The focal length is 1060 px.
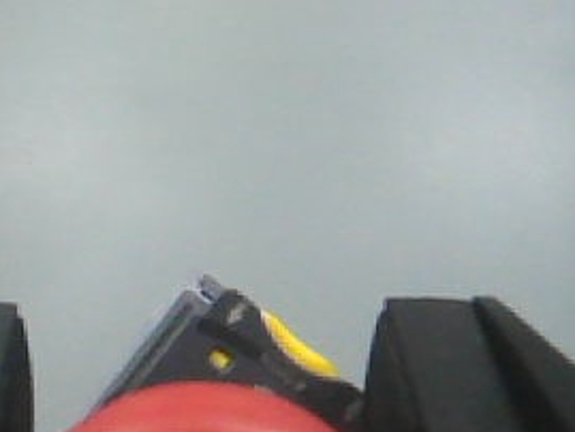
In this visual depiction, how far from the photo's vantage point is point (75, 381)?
1.337 meters

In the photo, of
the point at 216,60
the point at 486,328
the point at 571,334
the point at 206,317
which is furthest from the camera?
the point at 216,60

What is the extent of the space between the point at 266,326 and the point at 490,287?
1144mm

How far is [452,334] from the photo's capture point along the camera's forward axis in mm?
113

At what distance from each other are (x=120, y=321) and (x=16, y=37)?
59.4cm

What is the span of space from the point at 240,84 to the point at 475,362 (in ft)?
5.086

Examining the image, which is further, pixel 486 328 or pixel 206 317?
pixel 206 317

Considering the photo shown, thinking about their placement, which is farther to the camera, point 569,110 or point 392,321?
point 569,110

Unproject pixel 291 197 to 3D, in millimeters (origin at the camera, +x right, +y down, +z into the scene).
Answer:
(6, -26, 1507)

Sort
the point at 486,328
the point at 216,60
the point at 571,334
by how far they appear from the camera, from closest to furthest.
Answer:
the point at 486,328 < the point at 571,334 < the point at 216,60

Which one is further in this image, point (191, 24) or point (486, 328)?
point (191, 24)

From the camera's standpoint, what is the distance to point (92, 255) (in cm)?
145.1

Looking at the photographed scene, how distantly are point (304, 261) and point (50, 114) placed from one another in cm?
47.8

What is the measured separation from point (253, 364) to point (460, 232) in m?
1.225

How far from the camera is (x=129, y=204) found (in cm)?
150.5

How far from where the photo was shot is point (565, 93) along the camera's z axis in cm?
162.0

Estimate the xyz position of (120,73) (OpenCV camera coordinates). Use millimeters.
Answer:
(-266, -227, 1662)

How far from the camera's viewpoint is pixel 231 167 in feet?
5.062

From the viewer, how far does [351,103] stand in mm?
1613

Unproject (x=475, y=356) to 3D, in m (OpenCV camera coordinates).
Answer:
(0.019, 0.014, 0.110)

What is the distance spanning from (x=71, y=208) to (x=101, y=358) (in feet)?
0.822

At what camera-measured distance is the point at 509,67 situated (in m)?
1.656

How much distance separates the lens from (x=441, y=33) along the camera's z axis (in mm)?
1704
